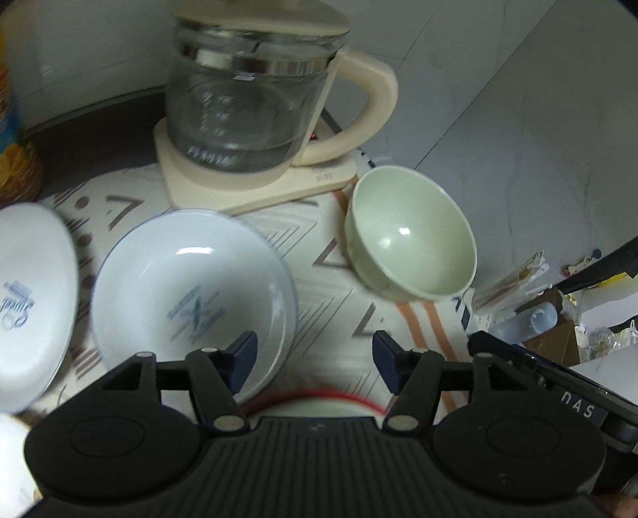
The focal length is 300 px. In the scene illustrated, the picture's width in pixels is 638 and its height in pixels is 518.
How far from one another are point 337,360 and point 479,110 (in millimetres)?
827

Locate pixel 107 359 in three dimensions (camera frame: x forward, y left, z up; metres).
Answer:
(0.177, 0.158, -0.070)

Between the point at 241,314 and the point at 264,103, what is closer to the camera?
the point at 264,103

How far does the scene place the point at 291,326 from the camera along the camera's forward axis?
0.24 meters

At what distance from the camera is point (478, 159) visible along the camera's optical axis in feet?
2.50

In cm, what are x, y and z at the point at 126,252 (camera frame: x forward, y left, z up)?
(21.8, 16.2, 1.2)

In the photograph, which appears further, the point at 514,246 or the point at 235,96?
the point at 514,246

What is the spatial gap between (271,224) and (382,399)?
210mm

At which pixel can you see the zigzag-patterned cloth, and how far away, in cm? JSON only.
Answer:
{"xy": [339, 295], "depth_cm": 29.7}

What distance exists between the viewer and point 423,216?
0.33 metres

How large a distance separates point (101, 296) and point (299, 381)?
7.27 inches

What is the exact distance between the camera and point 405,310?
1.032 feet

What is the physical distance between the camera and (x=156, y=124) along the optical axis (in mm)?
290

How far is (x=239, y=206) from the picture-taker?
28.0cm

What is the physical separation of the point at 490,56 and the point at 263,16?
2.273ft

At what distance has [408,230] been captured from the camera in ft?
1.13

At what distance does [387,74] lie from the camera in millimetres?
202

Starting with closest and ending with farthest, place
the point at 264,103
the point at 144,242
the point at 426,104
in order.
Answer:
the point at 264,103 → the point at 144,242 → the point at 426,104
